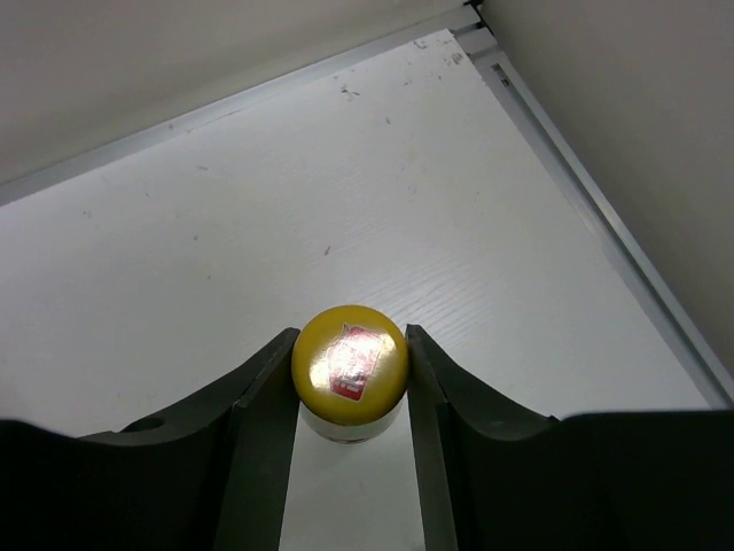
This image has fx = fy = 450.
<question>Work out how far the metal rail seen at (x=629, y=242) is from the camera's viewpoint. It may not be in the frame, in which case answer "NOT_FOUND".</question>
<answer>35.8 cm</answer>
<question>How far away does the spot at pixel (x=116, y=168) sit from the point where this was shot?</question>
<answer>34.1 cm</answer>
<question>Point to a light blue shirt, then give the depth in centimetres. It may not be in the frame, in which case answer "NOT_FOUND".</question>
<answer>NOT_FOUND</answer>
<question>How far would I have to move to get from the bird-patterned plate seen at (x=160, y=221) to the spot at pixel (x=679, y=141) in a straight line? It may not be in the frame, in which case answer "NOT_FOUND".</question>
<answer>NOT_FOUND</answer>
